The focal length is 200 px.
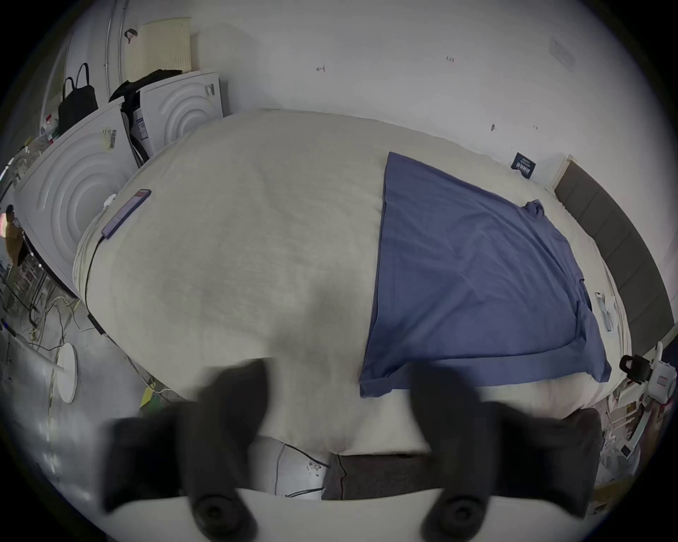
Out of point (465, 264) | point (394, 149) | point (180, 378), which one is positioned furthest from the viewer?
point (394, 149)

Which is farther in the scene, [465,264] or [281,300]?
[465,264]

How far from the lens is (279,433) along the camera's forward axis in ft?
0.502

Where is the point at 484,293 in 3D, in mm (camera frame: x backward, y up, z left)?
(-251, -32, -218)

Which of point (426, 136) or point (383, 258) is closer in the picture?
point (383, 258)

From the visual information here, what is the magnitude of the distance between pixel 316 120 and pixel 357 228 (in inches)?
25.72

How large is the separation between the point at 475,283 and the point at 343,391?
0.782 ft

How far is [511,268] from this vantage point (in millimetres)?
286

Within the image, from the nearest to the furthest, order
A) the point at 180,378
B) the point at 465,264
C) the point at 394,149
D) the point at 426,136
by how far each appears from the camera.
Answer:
the point at 180,378
the point at 465,264
the point at 394,149
the point at 426,136

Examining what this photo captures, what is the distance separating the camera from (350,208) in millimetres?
318

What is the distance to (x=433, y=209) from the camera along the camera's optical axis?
1.124 feet

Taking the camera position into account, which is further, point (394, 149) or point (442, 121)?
point (442, 121)

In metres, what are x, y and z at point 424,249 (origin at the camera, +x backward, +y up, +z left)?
(-0.283, 0.034, -0.127)

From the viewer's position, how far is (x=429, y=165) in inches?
18.36

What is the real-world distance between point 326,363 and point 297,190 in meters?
0.286

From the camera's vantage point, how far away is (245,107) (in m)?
0.928

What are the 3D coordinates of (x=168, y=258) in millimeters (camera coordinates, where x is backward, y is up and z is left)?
(-244, 22, 272)

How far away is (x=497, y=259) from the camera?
0.961 ft

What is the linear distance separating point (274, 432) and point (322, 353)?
101mm

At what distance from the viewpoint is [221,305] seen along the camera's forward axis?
0.217m

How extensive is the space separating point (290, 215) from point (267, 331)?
0.179 m

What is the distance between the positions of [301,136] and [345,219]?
1.327 feet

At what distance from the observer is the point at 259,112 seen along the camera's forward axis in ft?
2.514
